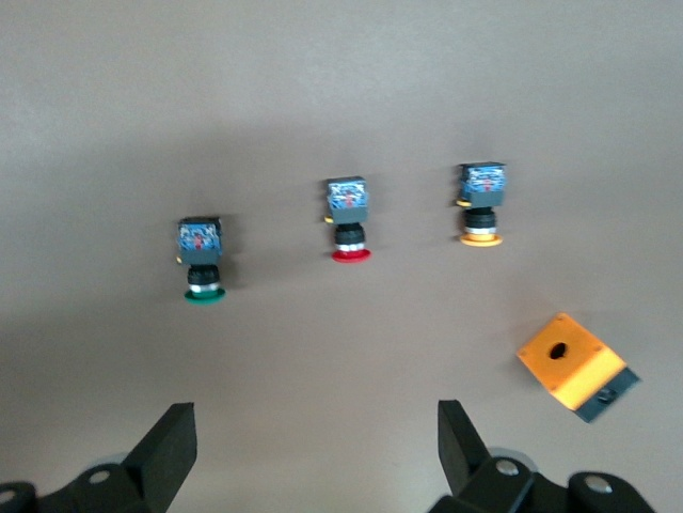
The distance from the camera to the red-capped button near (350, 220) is 374 millimetres.
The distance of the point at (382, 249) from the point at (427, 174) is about 85 millimetres.
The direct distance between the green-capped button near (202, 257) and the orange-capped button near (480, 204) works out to 260 millimetres.
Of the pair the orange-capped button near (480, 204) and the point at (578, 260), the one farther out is the point at (578, 260).
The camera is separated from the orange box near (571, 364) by 415 millimetres.
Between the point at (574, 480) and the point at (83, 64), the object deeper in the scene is the point at (83, 64).
